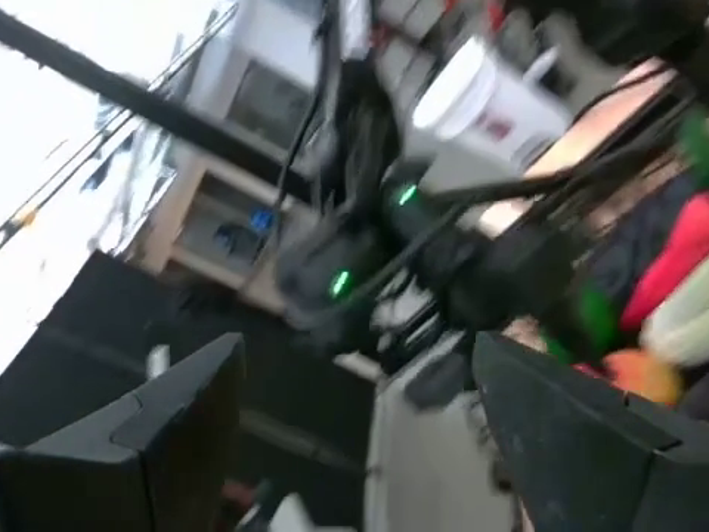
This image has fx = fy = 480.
depth from camera for the spot at pixel (x=437, y=234)
(in inches) Round it. Roughly 13 inches from the viewpoint.
Could you work out the distance between the spot at pixel (x=674, y=24) and the spot at pixel (x=155, y=111) in inches? Round it. roughly 22 inches
distance from camera to the spot at pixel (x=674, y=24) in inches? Round it. I'd say 19 inches.
Which one is more in the foreground, the spot at pixel (x=669, y=387) or the spot at pixel (x=466, y=139)? The spot at pixel (x=669, y=387), by the look of it.
